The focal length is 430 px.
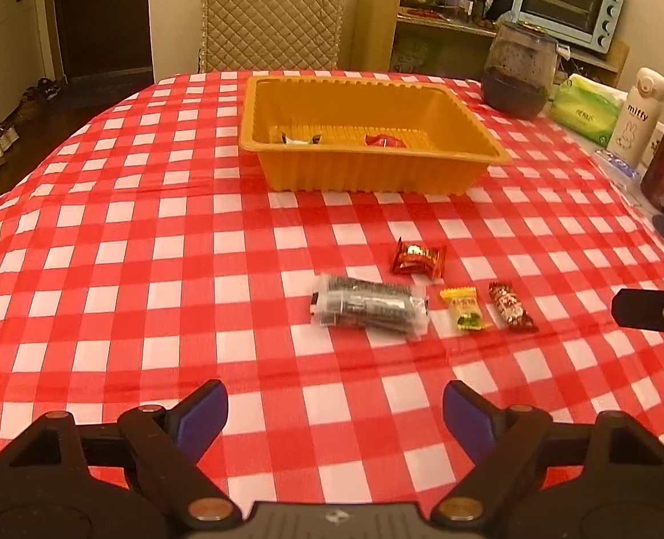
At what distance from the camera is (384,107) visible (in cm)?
54.7

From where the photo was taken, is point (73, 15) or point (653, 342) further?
point (73, 15)

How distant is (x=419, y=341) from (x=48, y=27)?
3.31 metres

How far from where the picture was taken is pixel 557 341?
323 mm

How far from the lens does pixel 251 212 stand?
0.40m

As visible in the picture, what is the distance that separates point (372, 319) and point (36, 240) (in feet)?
1.09

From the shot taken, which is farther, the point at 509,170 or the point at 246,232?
the point at 509,170

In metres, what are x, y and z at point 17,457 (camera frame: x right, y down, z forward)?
(-0.066, 0.038, 0.064)

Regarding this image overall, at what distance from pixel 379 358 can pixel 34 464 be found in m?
0.25

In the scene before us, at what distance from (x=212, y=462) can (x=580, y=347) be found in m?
0.31

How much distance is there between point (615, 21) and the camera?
3.566 ft

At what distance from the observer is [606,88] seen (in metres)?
0.65

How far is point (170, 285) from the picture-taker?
33.1cm

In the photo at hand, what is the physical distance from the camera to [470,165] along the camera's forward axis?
415 mm

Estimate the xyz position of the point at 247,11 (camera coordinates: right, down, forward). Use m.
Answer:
(-0.250, -0.763, 1.080)

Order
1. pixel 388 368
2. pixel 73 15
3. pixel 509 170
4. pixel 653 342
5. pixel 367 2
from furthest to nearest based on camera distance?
pixel 73 15 > pixel 367 2 > pixel 509 170 > pixel 653 342 > pixel 388 368

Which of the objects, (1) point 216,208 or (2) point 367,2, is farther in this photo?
(2) point 367,2

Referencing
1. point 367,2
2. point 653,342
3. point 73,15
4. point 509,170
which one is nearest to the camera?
point 653,342

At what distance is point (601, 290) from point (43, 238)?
0.56 meters

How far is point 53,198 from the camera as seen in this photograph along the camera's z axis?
0.39 metres

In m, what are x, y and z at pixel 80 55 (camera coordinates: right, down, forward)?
(-1.889, -1.622, 2.507)

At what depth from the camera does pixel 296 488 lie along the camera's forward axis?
227mm

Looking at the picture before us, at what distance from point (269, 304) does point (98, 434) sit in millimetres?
245
